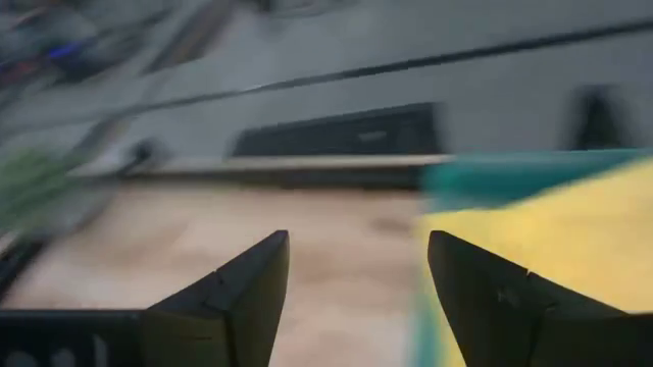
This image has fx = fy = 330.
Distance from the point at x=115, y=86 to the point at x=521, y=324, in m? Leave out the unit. 4.20
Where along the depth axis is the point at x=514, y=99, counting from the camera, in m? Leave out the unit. 1.42
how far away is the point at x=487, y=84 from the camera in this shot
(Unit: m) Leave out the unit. 1.54
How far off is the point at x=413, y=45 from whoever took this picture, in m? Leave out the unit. 1.96
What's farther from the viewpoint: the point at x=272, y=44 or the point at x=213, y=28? point at x=213, y=28
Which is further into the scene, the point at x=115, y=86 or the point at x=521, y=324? point at x=115, y=86
